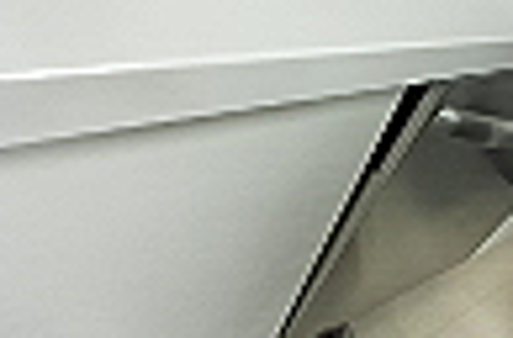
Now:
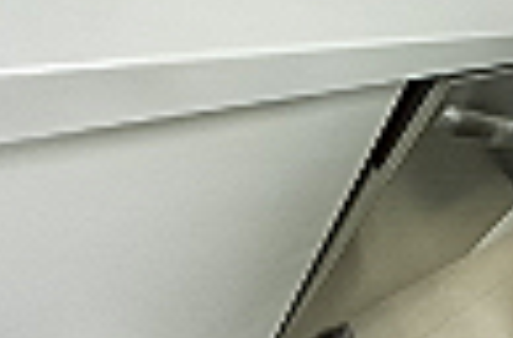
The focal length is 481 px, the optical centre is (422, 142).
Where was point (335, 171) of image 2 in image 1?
[333, 176]
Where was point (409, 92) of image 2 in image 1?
[410, 97]
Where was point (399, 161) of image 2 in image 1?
[393, 165]
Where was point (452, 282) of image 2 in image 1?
[452, 286]
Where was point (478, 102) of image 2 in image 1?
[474, 103]
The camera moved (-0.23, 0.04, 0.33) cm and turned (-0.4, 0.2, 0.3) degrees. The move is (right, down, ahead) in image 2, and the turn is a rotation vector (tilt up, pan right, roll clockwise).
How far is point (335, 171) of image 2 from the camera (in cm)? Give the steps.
Match in image 1: (333, 176)
Lens distortion: small
Corrected for the turn = (333, 176) rotated by (0.4, -0.2, -0.3) degrees = (331, 173)
Disparity in x = 331 - 335 = -4 px, too small to triangulate
Depth ≈ 47.4 cm
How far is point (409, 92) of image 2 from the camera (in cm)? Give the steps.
Match in image 1: (410, 97)
Lens distortion: small
Corrected for the turn = (410, 97) rotated by (0.4, -0.2, -0.3) degrees = (408, 94)
Disparity in y = 94 - 92 = 2 px, too small to triangulate
Depth ≈ 44.6 cm
